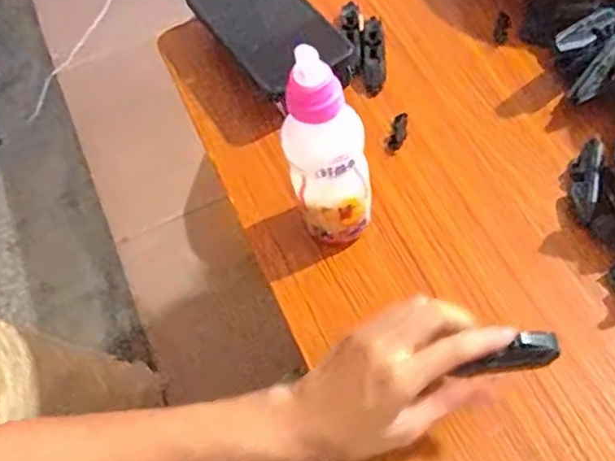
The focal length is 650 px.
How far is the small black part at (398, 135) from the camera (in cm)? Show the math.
Edges: (403, 112), (393, 153)
Physical size: about 3.3 cm
Apparent size = sqrt((403 - 393)^2 + (153 - 112)^2) = 42 px
Depth = focal length * physical size / apparent size = 650 * 3.3 / 42 = 51.1 cm
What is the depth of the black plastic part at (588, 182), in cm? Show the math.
Edges: (591, 138), (585, 226)
Physical size: about 6.4 cm
Apparent size = sqrt((591 - 585)^2 + (226 - 138)^2) = 88 px
Depth = focal length * physical size / apparent size = 650 * 6.4 / 88 = 47.3 cm
